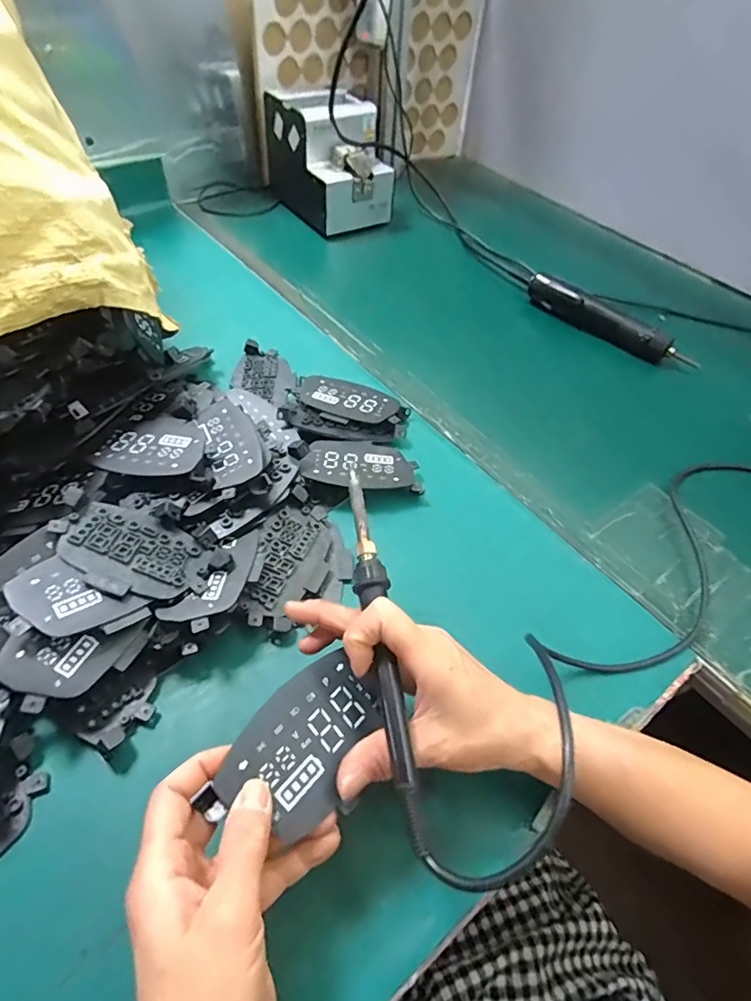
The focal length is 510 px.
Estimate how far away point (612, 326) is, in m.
0.648
